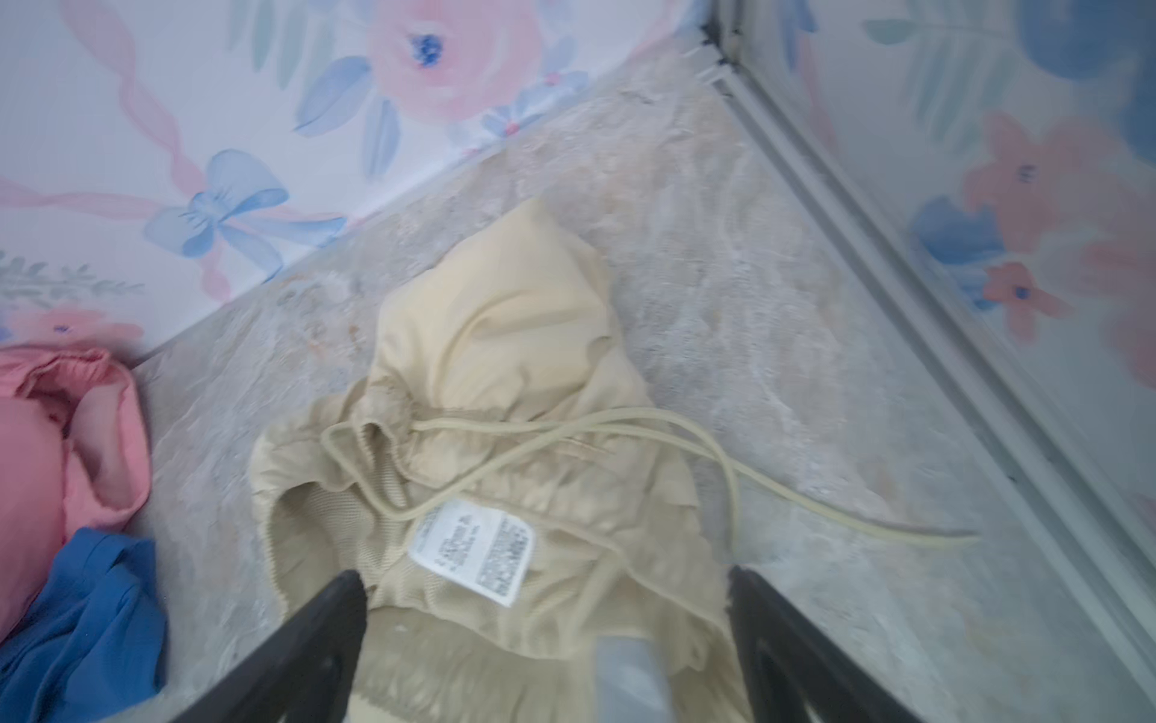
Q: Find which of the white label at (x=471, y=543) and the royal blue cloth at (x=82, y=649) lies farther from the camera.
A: royal blue cloth
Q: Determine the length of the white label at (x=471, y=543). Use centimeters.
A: 6.1
